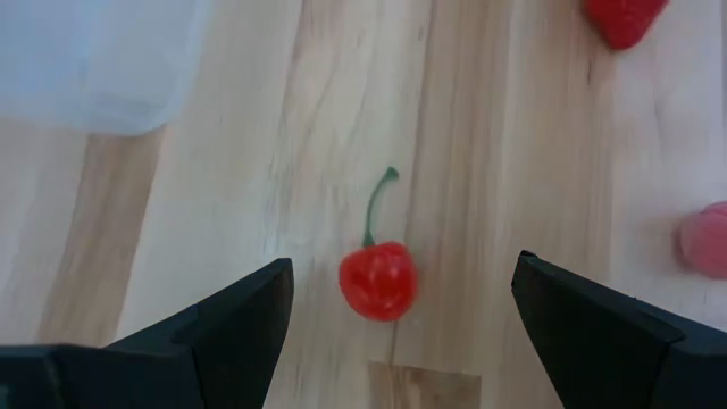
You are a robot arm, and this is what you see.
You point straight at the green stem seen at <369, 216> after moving 9 millimeters left and 6 millimeters up.
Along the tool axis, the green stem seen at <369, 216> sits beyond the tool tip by 32 millimeters.
